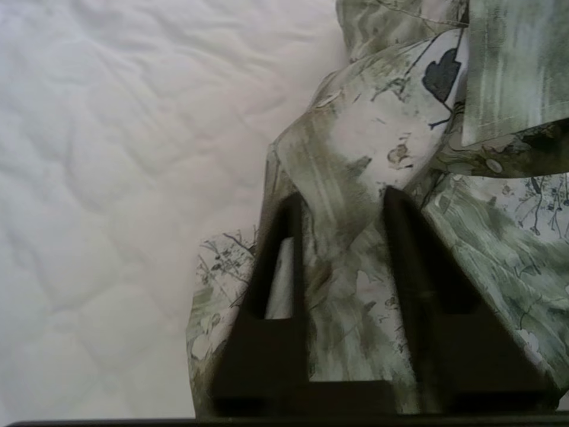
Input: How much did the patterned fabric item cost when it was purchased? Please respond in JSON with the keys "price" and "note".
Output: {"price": null, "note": "The price cannot be determined from the photo."}
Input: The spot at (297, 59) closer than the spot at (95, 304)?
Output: No.
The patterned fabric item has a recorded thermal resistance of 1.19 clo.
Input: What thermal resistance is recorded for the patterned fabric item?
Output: 1.19 clo
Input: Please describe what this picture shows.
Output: The picture shows the dark fingers of a gripper in front of a patterned piece of fabric that lies crumpled on a quilted surface.
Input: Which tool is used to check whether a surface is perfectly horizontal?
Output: A spirit level
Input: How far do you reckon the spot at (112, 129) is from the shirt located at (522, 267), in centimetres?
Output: 44.1 centimeters.
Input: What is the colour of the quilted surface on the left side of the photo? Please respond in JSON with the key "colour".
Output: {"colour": "white"}
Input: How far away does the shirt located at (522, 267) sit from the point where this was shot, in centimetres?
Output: 37.4 centimeters.
